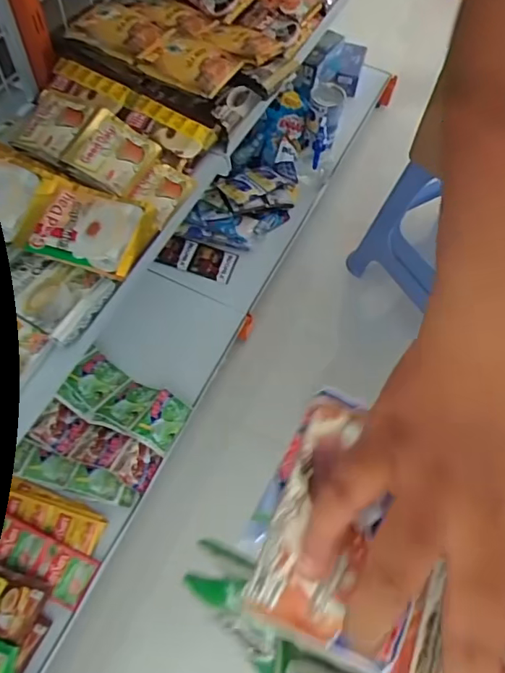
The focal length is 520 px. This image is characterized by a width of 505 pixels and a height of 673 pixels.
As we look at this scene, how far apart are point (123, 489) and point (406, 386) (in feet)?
2.380

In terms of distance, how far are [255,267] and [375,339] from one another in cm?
79.2

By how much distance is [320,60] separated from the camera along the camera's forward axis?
118.9 cm

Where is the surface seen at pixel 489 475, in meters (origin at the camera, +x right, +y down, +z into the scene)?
(0.080, 0.047, 0.175)

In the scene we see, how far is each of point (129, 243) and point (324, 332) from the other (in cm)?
123.7

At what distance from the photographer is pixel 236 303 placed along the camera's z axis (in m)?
1.057

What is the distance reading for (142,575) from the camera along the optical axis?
92.4cm

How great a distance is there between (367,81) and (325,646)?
145.4 centimetres

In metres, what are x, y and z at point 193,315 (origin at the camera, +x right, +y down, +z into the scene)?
(-0.118, -0.043, 1.038)

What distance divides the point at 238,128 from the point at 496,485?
640mm

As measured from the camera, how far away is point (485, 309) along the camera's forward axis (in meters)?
0.192

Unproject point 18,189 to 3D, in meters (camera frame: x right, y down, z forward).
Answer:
(-0.252, -0.159, 0.558)

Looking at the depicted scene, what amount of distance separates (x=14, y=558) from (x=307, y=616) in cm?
71.6

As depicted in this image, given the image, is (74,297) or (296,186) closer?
(74,297)

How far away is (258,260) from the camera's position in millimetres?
1102

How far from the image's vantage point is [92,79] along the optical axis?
693mm

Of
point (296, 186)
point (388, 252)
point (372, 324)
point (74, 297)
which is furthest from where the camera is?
point (372, 324)

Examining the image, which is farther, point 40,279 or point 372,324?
point 372,324

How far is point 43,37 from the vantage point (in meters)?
0.688

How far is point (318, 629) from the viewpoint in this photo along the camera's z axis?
0.208 m

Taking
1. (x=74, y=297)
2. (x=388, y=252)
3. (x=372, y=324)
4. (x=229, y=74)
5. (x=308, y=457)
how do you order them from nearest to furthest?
(x=308, y=457)
(x=74, y=297)
(x=229, y=74)
(x=388, y=252)
(x=372, y=324)

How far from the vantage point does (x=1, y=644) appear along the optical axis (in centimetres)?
67.7
